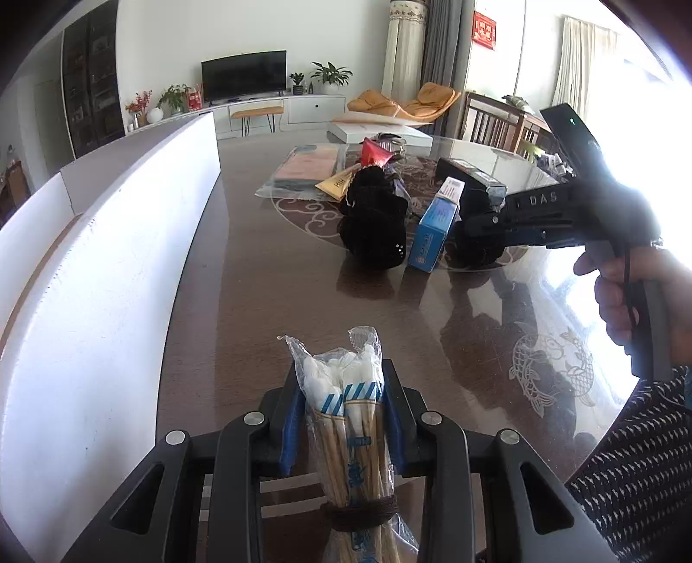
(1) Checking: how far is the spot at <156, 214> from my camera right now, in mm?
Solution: About 150 mm from the camera.
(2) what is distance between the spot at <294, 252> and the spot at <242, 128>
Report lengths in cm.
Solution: I'd say 279.3 cm.
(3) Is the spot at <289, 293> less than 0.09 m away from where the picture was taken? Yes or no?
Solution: no
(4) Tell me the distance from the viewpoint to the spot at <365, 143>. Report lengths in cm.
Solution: Around 31.0 cm.
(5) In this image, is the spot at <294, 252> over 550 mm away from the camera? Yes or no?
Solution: no
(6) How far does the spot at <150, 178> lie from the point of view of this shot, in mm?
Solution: Roughly 134 mm.
